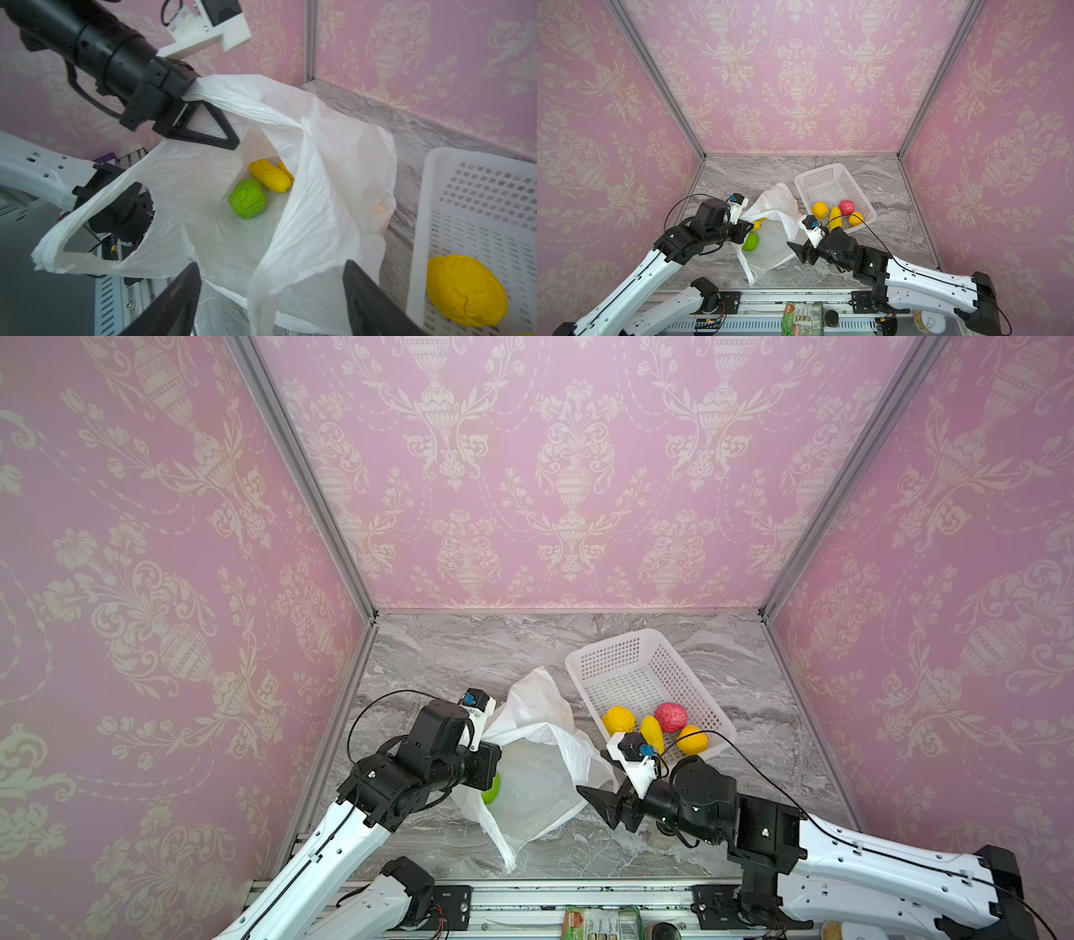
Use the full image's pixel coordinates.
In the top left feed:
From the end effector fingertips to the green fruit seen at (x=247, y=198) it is 26.4 centimetres.
